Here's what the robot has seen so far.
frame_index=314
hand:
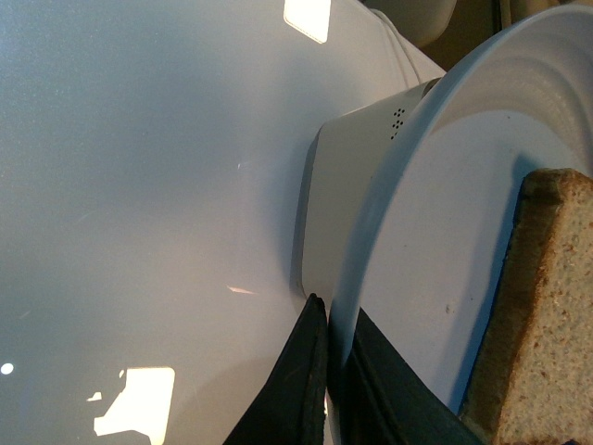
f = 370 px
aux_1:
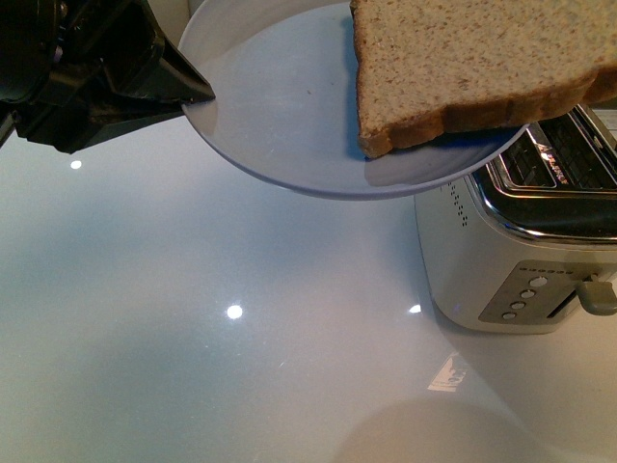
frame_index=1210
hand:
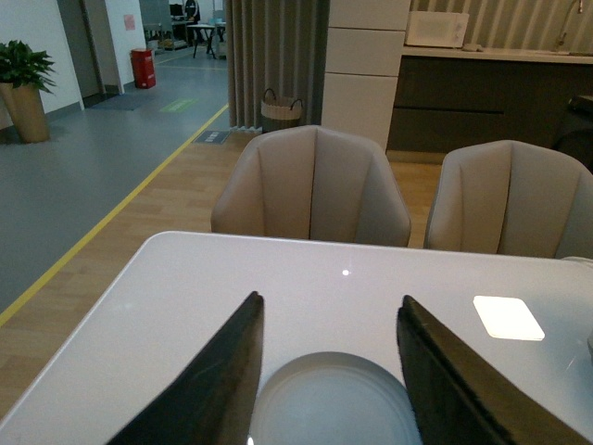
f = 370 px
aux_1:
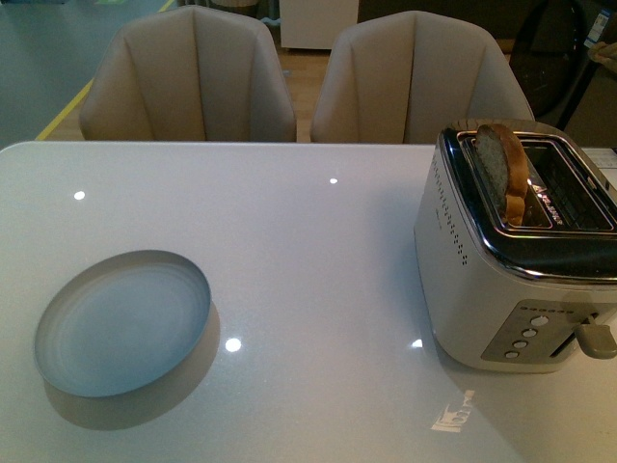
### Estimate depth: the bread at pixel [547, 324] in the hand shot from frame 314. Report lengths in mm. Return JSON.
{"result_mm": 142}

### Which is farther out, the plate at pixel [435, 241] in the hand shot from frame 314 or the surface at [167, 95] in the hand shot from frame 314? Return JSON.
{"result": "surface at [167, 95] in the hand shot from frame 314"}

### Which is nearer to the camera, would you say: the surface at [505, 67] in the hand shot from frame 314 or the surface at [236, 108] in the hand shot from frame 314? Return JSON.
{"result": "surface at [505, 67] in the hand shot from frame 314"}

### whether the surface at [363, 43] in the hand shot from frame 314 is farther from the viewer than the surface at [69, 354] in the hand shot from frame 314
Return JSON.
{"result": true}

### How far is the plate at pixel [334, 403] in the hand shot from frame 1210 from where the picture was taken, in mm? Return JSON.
{"result_mm": 447}

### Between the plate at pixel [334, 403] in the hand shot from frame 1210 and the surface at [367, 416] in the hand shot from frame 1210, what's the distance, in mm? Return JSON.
{"result_mm": 41}

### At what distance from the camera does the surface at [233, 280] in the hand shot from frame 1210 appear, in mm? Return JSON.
{"result_mm": 681}

